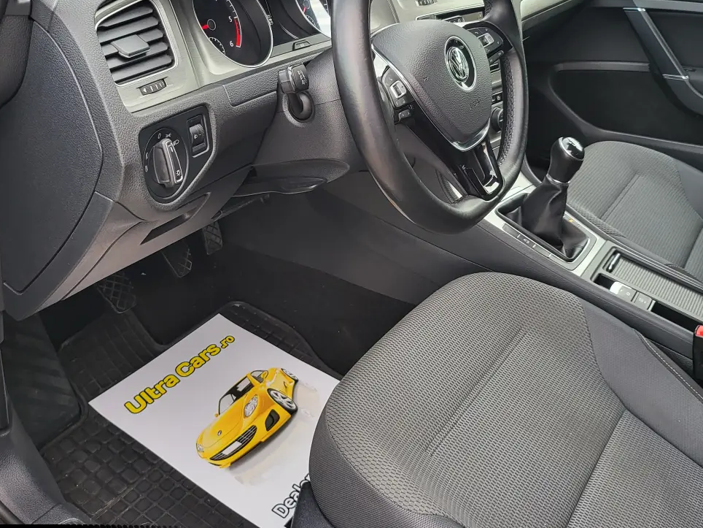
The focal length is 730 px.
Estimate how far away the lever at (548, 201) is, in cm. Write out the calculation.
Opposite edges: (570, 137), (548, 244)
Actual span ≈ 16.9 cm
Apparent span = √((570 - 548)² + (244 - 137)²) = 109 px
Distance = focal length × actual span / apparent span = 730 × 16.9 / 109 = 113.2 cm
